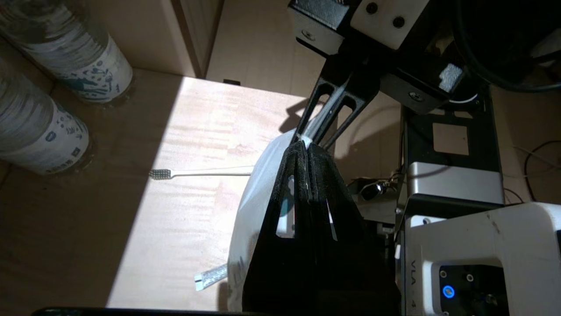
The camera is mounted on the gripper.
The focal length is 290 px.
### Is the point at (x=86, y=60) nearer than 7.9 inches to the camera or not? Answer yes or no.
no

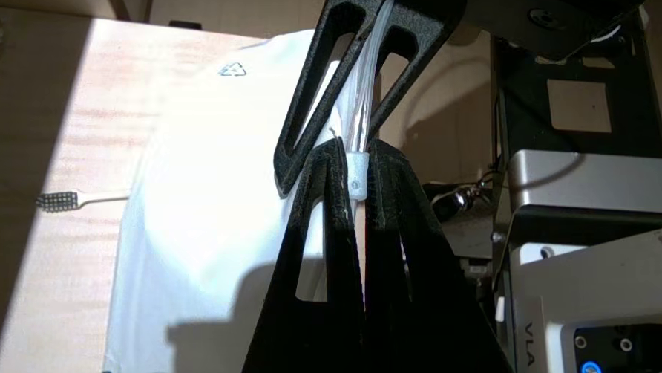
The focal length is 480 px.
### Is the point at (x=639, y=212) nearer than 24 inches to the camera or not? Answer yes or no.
yes

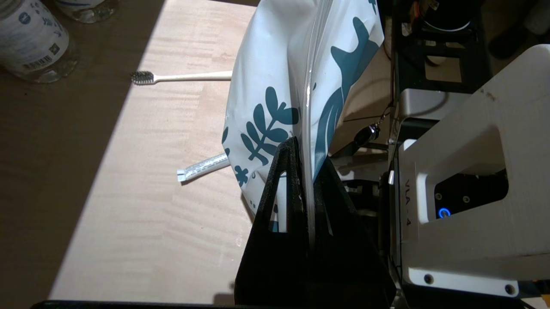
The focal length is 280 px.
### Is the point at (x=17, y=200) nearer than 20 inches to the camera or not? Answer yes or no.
yes

